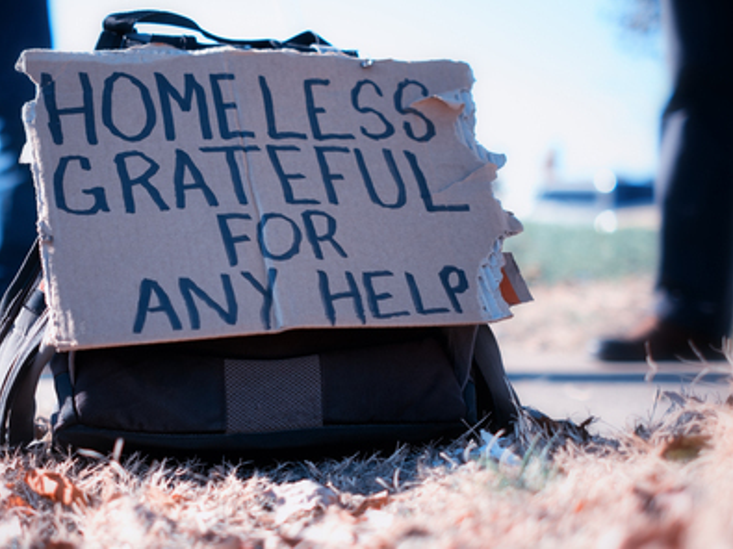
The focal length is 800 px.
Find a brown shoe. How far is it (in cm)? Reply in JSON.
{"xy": [659, 345], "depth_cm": 184.5}
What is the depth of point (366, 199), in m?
1.064
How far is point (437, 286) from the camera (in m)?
1.035
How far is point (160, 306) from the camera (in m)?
0.946
